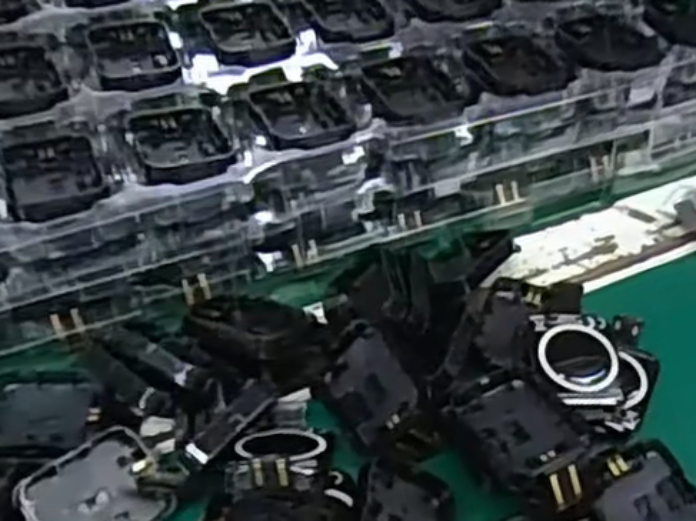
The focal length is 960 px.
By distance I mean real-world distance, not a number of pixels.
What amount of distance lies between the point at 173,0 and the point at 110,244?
0.142 m

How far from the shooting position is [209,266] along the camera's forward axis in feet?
1.217

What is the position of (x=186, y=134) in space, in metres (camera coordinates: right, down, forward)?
(-0.059, -0.046, 0.374)

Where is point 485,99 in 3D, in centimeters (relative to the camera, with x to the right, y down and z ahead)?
(5.5, -6.4, 38.4)

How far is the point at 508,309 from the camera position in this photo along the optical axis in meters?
0.360

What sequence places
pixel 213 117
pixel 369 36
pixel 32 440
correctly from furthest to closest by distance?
pixel 369 36 → pixel 213 117 → pixel 32 440

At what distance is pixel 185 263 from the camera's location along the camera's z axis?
0.367 metres

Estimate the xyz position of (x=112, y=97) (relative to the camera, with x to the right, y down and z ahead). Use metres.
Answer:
(-0.089, -0.061, 0.390)

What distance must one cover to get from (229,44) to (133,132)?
0.224 ft

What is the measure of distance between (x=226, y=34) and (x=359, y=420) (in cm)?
18.5

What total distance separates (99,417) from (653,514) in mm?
184

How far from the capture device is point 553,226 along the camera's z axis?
0.409 metres

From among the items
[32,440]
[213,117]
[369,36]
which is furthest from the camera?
[369,36]

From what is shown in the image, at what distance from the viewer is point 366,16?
0.432 m

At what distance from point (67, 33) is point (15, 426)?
176mm

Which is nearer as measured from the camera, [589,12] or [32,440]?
[32,440]

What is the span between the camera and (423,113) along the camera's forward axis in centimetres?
37.8

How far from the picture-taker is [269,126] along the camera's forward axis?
0.376 metres

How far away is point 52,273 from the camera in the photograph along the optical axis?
343 millimetres

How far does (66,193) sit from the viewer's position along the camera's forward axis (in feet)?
1.132

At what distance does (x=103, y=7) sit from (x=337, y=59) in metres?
0.106

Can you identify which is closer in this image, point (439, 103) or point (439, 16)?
point (439, 103)

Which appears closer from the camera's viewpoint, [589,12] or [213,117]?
[213,117]
